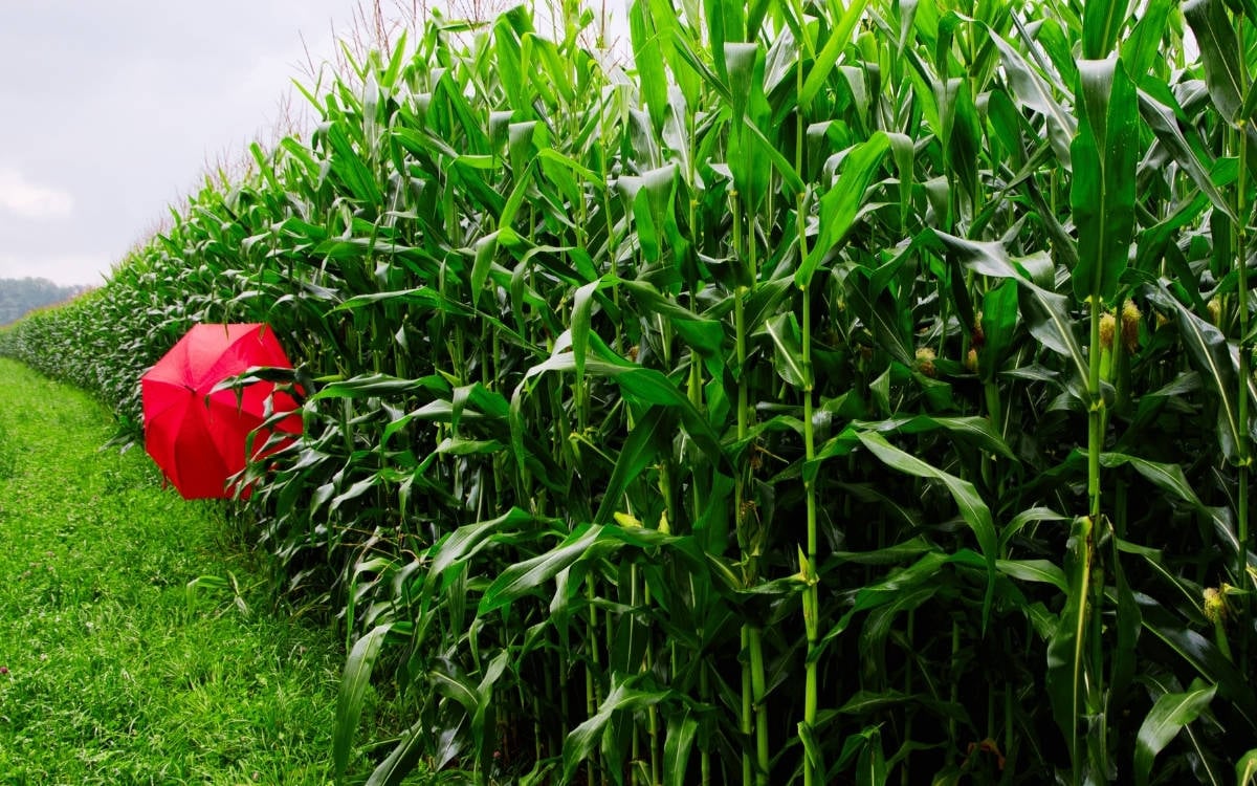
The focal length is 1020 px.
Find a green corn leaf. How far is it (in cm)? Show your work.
Position in the image: (1102, 176)
Edge pixels: (1089, 5), (1100, 300)
Size in pixels = √((1100 − 1089)² + (300 − 5)²) = 295 px
Actual size ≈ 58.6 cm
Depth = focal length × actual size ÷ size in pixels = 1020 × 58.6 ÷ 295 = 202.6 cm
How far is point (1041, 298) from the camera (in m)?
2.186
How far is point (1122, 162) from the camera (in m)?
2.021
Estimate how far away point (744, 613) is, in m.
2.500
